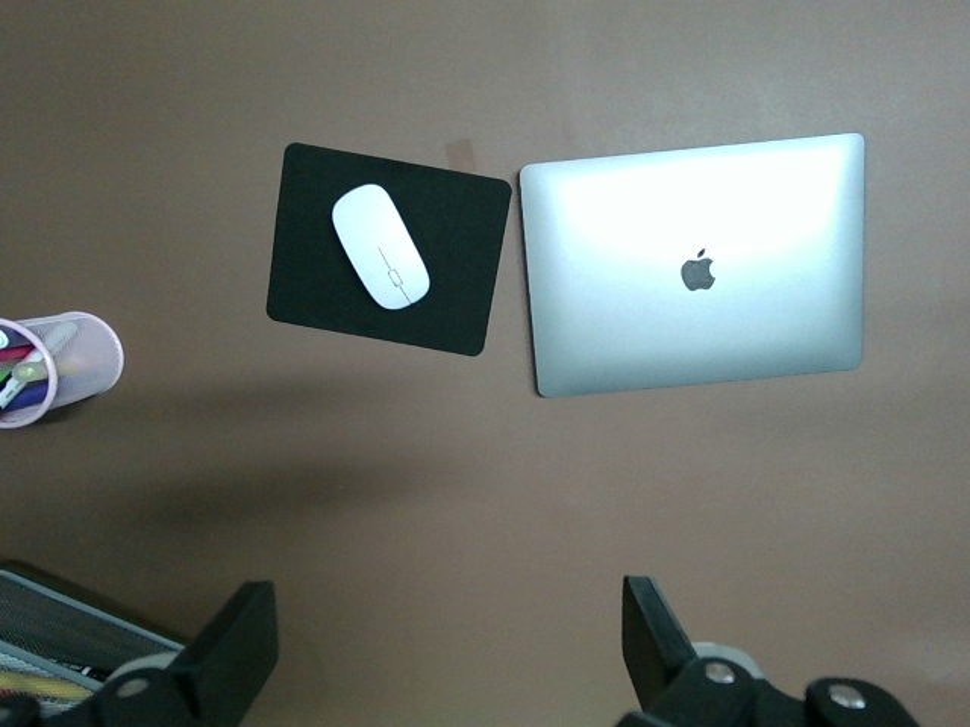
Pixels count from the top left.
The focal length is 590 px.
Lining my fingers up with the laptop at (688, 265) takes a sideways move of 19.0 centimetres right.
Counting only the direction the gripper points, the laptop at (688, 265) is ahead of the jaw tips by 38.0 centimetres.
According to the wrist camera, the laptop at (688, 265) sits relative to the claw's center line at 12.4 centimetres up.
